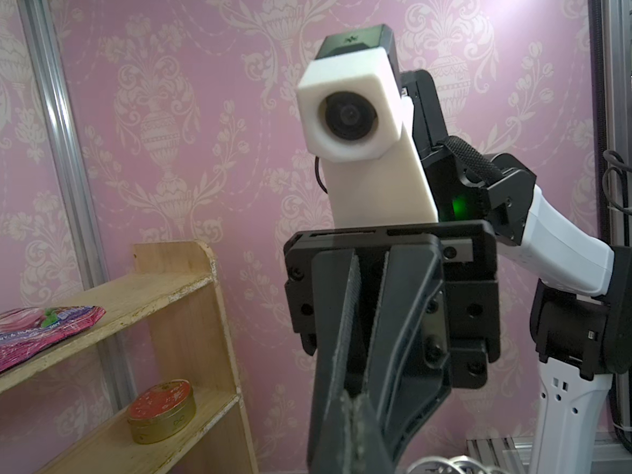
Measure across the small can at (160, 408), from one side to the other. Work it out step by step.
Actual span: about 8.8 cm
Opposite edges: (152, 387), (171, 435)
Span in pixels = sqrt((171 - 152)^2 + (435 - 387)^2) = 52 px
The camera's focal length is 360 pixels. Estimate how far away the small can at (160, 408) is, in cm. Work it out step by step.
Distance from the camera = focal length * actual span / span in pixels = 360 * 8.8 / 52 = 60.9 cm
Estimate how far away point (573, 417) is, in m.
0.388
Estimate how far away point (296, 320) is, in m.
0.186
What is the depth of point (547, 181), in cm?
64.9
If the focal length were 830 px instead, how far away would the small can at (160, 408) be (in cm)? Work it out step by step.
Distance from the camera = focal length * actual span / span in pixels = 830 * 8.8 / 52 = 140.5 cm
